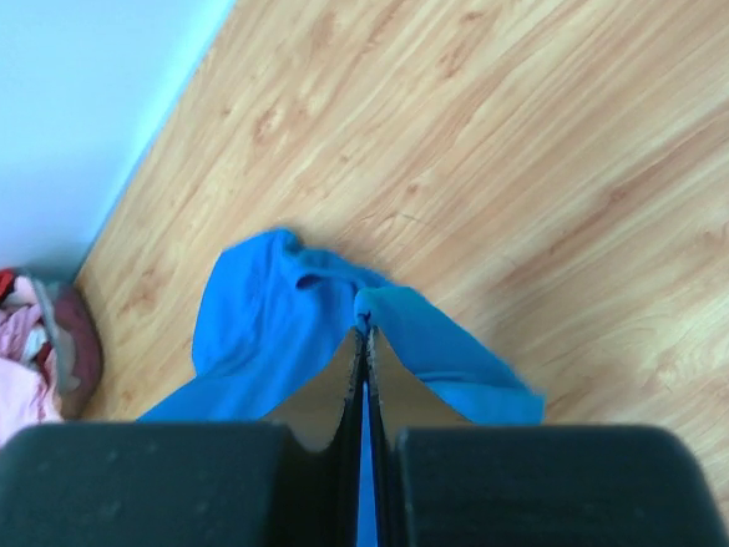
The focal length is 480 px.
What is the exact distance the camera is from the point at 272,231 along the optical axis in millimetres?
464

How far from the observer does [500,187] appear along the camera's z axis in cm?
36.1

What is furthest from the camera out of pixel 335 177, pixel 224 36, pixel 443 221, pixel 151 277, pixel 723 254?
pixel 151 277

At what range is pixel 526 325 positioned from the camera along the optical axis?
1.147 feet

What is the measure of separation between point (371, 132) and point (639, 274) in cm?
24.8

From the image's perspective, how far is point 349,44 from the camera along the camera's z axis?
447 mm

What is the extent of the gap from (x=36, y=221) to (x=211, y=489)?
83.6 cm

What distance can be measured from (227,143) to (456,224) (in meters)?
0.312

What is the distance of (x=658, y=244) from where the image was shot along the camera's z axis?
0.298 m

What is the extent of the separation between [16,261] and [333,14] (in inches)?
25.37

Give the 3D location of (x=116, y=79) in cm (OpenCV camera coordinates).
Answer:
(-30.3, -23.8, 58.9)

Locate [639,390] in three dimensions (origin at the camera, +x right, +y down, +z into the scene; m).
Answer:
(0.177, 0.075, 0.305)

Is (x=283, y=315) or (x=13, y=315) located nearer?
(x=283, y=315)

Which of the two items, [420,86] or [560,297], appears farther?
[420,86]

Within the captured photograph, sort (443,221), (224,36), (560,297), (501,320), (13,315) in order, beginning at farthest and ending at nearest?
(13,315)
(224,36)
(443,221)
(501,320)
(560,297)

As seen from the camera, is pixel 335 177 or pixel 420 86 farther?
pixel 335 177

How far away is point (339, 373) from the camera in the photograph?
10.5cm

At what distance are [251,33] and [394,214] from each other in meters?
0.286

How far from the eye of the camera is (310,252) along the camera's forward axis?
443 millimetres

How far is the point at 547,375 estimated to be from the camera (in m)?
0.340

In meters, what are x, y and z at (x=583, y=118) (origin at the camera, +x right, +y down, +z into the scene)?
(0.149, -0.105, 0.324)

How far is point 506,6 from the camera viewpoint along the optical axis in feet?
1.166

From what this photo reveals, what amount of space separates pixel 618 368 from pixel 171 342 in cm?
53.3
